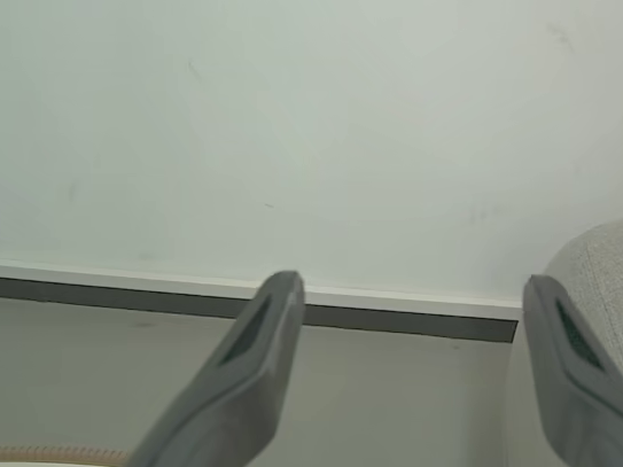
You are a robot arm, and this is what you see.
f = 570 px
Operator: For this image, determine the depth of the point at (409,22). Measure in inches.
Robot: 24.6 inches
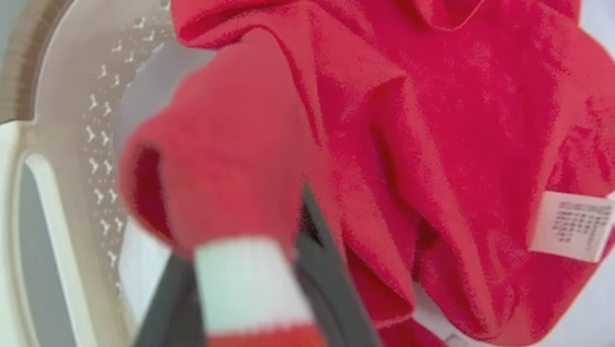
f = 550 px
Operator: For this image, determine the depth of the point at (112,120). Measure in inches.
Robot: 9.5 inches
